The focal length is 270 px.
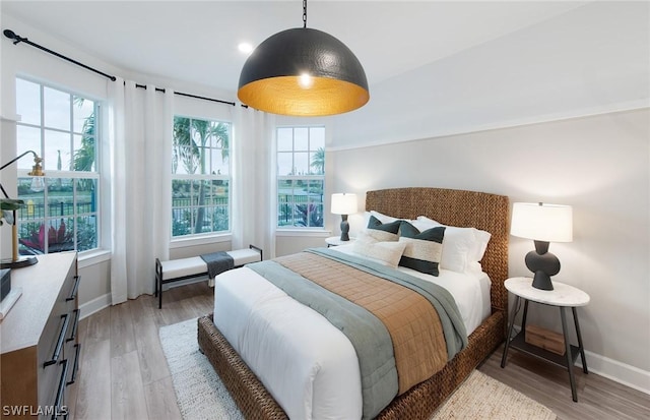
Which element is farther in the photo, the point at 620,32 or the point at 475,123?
the point at 475,123

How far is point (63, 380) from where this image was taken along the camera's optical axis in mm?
1467

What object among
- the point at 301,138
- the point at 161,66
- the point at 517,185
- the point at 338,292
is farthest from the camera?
the point at 301,138

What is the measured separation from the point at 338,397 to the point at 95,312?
3115 millimetres

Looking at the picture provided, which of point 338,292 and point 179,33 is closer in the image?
point 338,292

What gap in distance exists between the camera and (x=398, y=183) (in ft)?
11.5

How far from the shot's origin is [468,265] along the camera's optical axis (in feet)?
8.11

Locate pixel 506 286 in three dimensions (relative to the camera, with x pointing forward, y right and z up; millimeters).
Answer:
(2180, 1448, -608)

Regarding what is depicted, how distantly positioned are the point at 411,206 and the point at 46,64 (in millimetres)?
3885

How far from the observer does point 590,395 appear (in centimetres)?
189

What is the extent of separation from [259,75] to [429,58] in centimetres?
249

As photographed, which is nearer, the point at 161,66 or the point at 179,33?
the point at 179,33

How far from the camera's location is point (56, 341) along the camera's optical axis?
52.6 inches

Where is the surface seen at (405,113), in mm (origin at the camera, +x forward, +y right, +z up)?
(3398, 1005, 1201)

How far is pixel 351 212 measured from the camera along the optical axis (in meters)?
3.73

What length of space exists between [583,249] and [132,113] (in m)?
4.66

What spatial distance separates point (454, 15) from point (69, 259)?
11.4ft

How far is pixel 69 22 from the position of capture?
2.37 metres

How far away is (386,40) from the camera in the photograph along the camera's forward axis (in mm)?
2615

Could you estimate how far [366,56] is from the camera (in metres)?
2.94

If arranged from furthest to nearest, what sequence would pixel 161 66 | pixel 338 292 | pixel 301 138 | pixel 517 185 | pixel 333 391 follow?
pixel 301 138 → pixel 161 66 → pixel 517 185 → pixel 338 292 → pixel 333 391

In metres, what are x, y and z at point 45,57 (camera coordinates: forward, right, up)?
(2.51, -2.57, 1.40)

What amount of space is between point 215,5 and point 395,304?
2567mm
